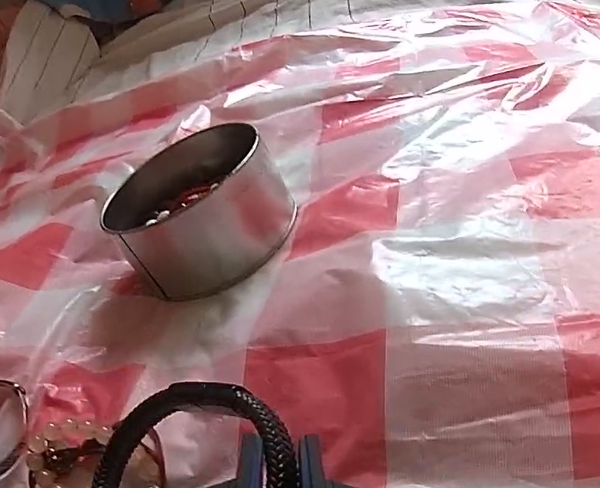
1. How far away from the viewer does point [573, 224] sit? (Unit: centimetres) Leave out the unit.
17.0
2. Point [538, 460] — depth? (Unit: centimetres) Leave out the unit.
11.4
3. Do you think point [596, 332] or point [566, 167] is closer to the camera?
point [596, 332]
4. What distance separates point [284, 95] from the camera? (Unit: centimetres) Leave out the unit.
36.9
5. Which is the more distant of point [39, 273] and point [554, 23]?
point [554, 23]
